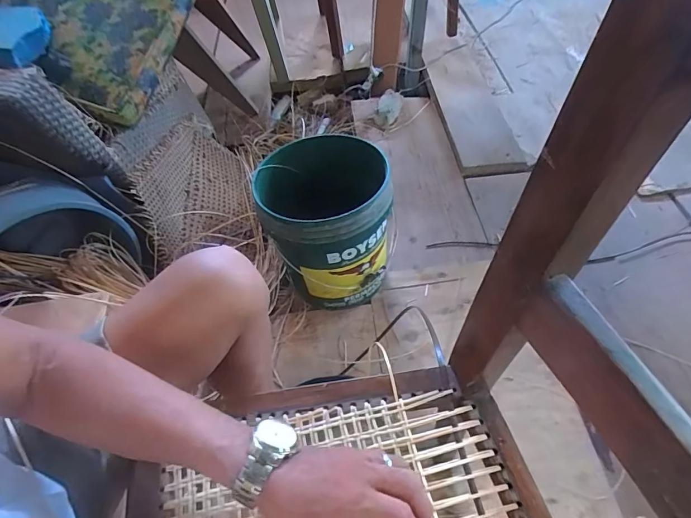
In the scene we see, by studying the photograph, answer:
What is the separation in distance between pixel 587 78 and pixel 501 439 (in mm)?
352

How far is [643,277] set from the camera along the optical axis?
102.0 cm

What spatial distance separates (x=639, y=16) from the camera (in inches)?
7.14

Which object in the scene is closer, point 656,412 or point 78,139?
point 656,412

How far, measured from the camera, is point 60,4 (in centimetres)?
95.4

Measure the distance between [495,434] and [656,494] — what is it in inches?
7.40

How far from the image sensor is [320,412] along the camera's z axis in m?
0.446

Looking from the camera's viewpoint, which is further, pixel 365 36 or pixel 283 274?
pixel 365 36

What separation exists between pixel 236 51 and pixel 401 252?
4.898 feet

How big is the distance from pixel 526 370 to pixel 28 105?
1073 millimetres

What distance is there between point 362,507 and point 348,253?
565 mm

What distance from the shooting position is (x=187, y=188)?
1.065 m

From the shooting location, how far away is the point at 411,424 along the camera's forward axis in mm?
436

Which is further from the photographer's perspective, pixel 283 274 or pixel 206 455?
pixel 283 274

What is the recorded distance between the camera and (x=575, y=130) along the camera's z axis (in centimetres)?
22.8

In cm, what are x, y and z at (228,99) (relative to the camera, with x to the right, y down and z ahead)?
(-45.0, -61.5, 157.8)

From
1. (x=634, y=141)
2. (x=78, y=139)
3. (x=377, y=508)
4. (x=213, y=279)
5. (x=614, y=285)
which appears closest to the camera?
(x=634, y=141)

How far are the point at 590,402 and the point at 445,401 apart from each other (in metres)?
0.198

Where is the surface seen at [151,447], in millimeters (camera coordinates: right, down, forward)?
(-168, 164, 354)

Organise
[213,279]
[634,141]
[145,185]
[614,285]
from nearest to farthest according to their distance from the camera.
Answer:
1. [634,141]
2. [213,279]
3. [145,185]
4. [614,285]

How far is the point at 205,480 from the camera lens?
0.414 meters

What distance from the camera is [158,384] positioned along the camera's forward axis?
38.2 centimetres

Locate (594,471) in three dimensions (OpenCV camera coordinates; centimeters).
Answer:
(47.5, 40.6, 78.1)
